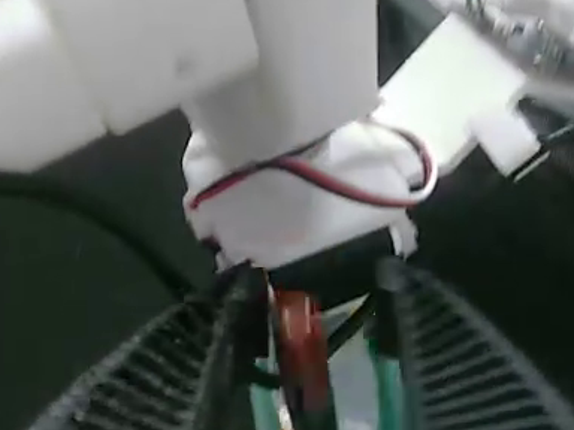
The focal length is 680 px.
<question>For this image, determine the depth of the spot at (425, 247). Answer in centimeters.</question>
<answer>Around 56.9 cm.</answer>
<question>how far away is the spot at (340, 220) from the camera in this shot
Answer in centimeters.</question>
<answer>Around 16.8 cm.</answer>
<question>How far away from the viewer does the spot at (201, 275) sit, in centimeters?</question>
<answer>Around 48.5 cm.</answer>
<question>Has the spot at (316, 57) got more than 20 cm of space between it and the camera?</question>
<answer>No.</answer>
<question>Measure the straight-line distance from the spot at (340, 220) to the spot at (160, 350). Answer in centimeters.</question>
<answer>Around 7.6 cm.</answer>
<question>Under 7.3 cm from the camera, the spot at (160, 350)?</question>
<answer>No.</answer>
